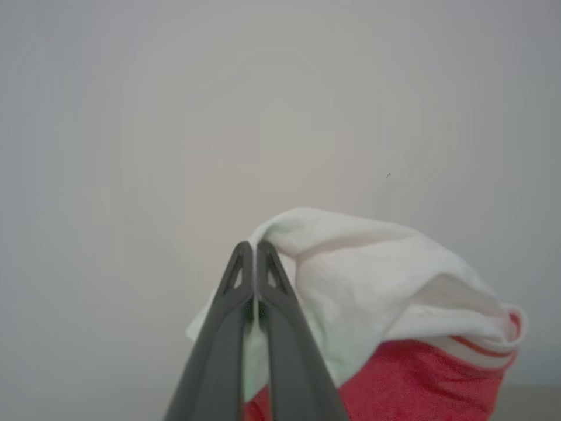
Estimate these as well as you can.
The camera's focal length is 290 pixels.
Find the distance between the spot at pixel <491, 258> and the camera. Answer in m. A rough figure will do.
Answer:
About 0.48 m from the camera.
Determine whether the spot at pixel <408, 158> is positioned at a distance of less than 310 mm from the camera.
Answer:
no
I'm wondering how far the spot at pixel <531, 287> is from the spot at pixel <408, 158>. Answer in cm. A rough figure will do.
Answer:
Straight line: 30 cm.
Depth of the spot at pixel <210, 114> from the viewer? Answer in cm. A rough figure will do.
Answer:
Estimated at 37 cm.
